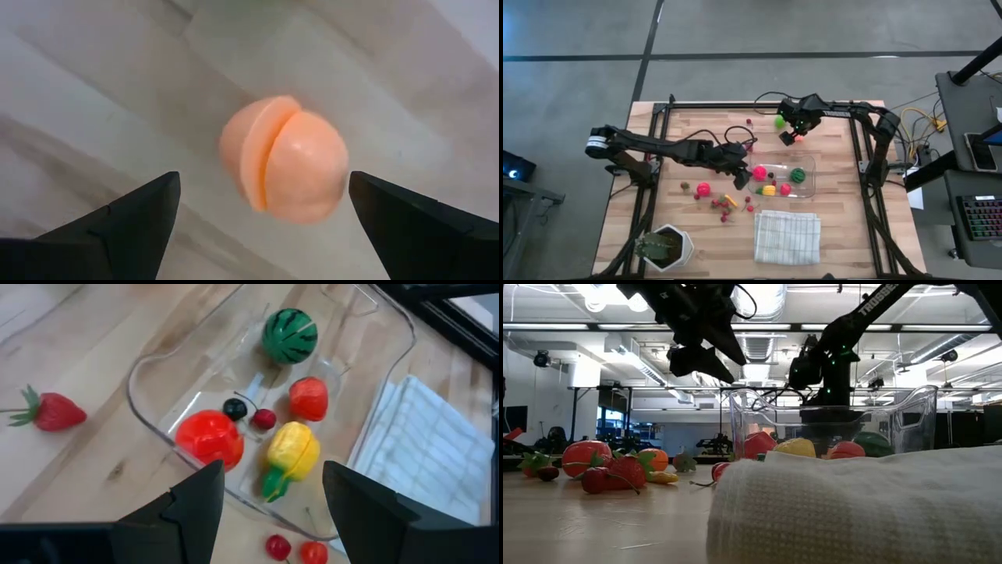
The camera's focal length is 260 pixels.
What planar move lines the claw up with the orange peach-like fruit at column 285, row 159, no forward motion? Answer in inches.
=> You'd go 0.1 inches right and 0.5 inches up.
